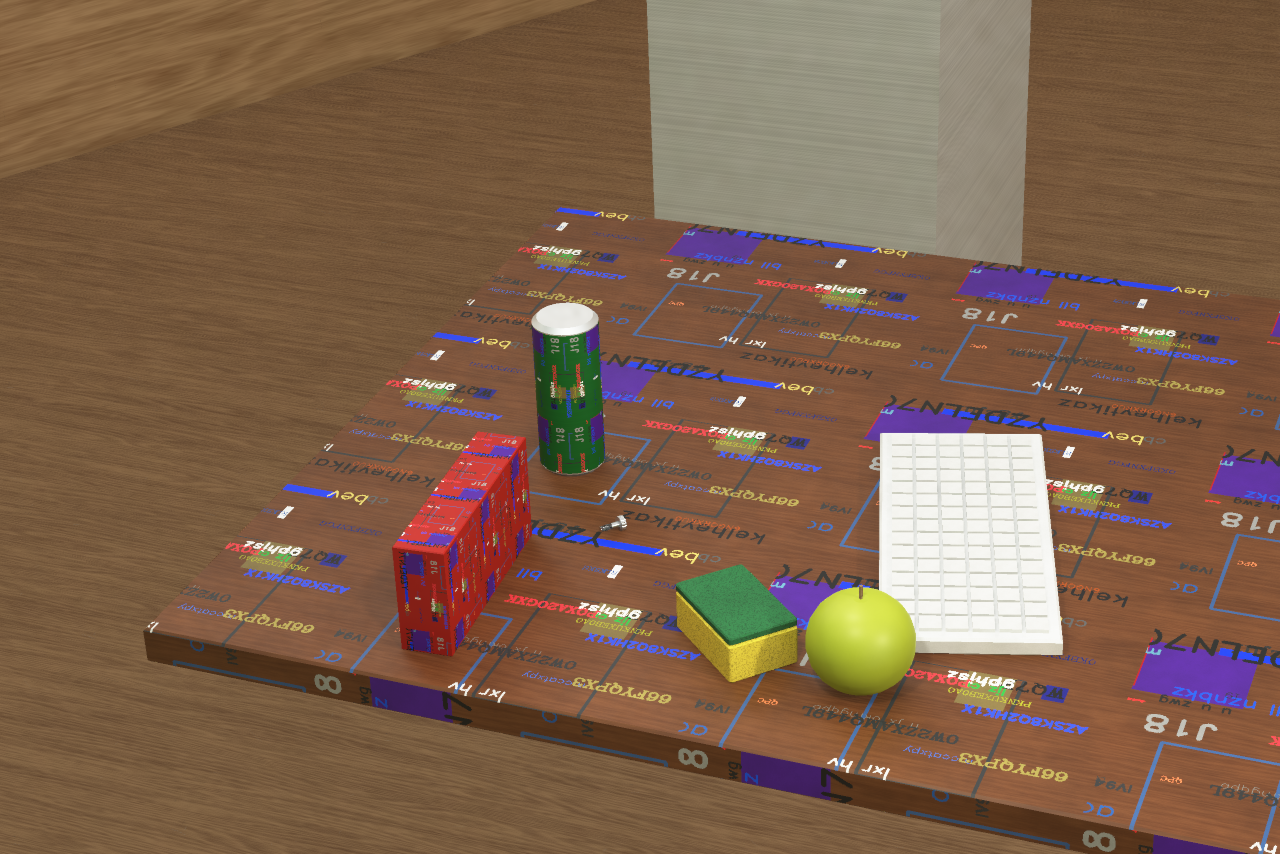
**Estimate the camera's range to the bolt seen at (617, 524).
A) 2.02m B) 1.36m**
A) 2.02m

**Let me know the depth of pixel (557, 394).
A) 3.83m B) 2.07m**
B) 2.07m

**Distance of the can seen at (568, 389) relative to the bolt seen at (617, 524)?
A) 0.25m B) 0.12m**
B) 0.12m

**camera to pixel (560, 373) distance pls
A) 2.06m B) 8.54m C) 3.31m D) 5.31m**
A) 2.06m

